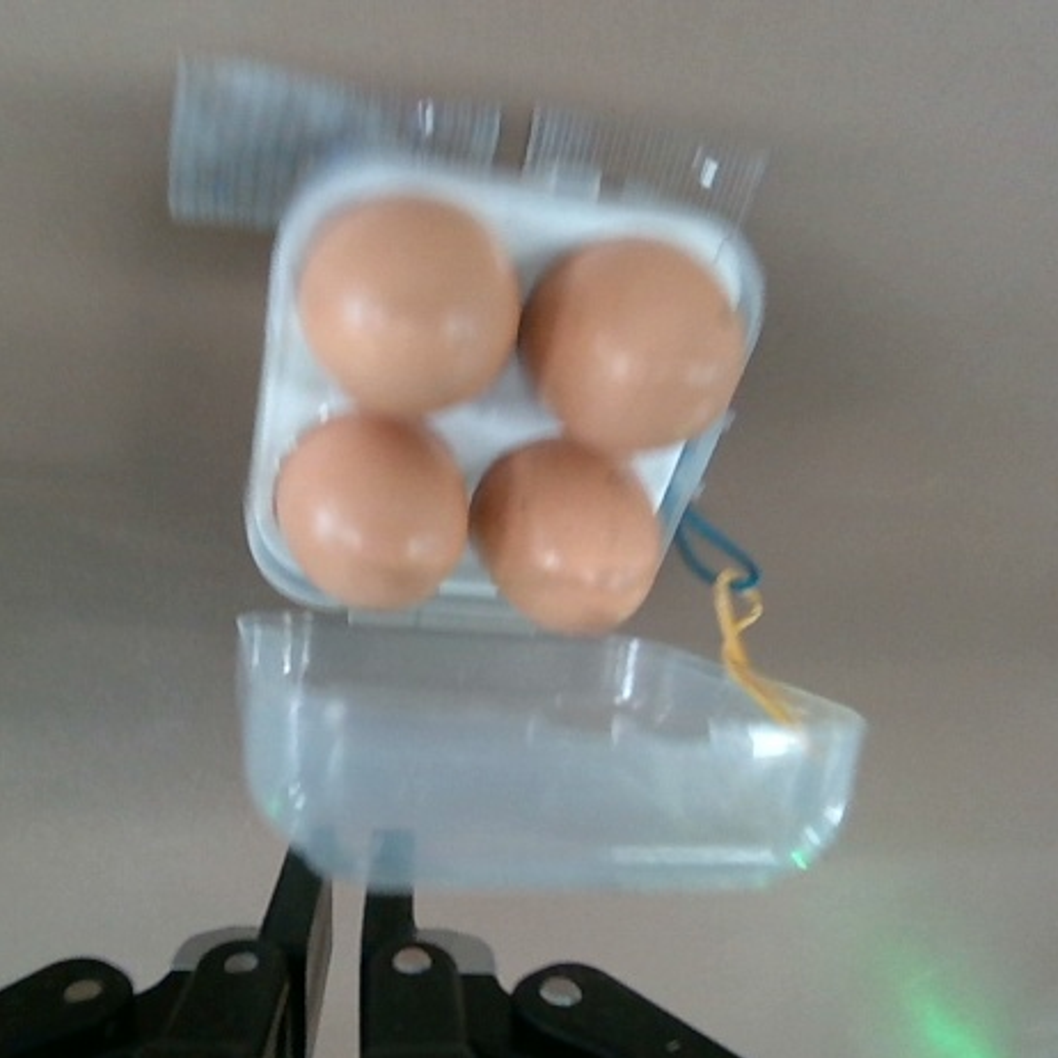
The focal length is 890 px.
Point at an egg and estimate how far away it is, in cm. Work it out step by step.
Position in the image: (406, 285)
Edge pixels: (305, 337), (511, 268)
Apparent span = sqrt((511 - 305)**2 + (337 - 268)**2) = 217 px
Actual span ~ 4.4 cm
Depth = focal length * actual span / apparent span = 890 * 4.4 / 217 = 18.0 cm
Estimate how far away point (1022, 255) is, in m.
0.225
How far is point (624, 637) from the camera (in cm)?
27.6
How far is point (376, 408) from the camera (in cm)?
18.6
